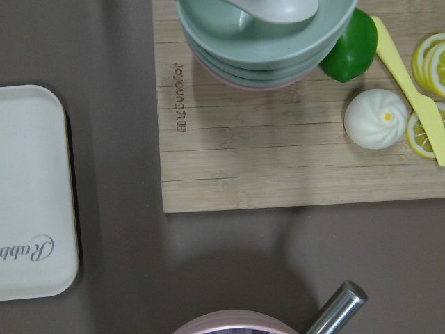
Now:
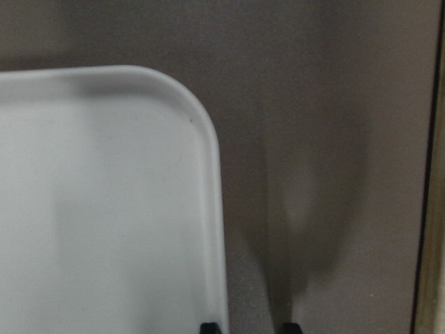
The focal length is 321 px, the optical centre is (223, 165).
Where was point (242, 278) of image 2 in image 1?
[83, 174]
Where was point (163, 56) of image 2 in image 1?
[47, 82]
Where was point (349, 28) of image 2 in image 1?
[120, 69]
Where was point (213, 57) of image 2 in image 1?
[67, 81]
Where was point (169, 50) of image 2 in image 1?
[50, 79]
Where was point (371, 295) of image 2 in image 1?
[143, 182]
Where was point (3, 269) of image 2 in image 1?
out of view
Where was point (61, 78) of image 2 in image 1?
[8, 91]
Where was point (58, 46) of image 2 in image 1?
[8, 80]
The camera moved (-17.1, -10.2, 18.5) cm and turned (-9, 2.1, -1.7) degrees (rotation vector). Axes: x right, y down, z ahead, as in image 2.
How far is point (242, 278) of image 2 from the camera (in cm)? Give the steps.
In image 1: (83, 174)
Lens distortion: small
Without the rotation = (83, 174) rotated by (9, -2.1, 1.7) degrees = (68, 119)
Disparity in x = 68 - 242 = -174 px
Pixels from centre = 68 - 223 = -155 px
Depth = (focal length * move right - pixels from centre * move ahead) / disparity = (321 * (-17.1) - (-155) * 18.5) / (-174) = (-5489.1 - (-2867.5)) / (-174) = -2621.6 / (-174) = 15.1 cm
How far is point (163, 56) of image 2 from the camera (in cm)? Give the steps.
In image 1: (47, 82)
Lens distortion: small
Without the rotation = (47, 82) rotated by (9, -2.1, 1.7) degrees = (24, 17)
Disparity in x = 24 - 163 = -139 px
Pixels from centre = 24 - 223 = -199 px
Depth = (focal length * move right - pixels from centre * move ahead) / disparity = (321 * (-17.1) - (-199) * 18.5) / (-139) = (-5489.1 - (-3681.5)) / (-139) = -1807.6 / (-139) = 13.0 cm
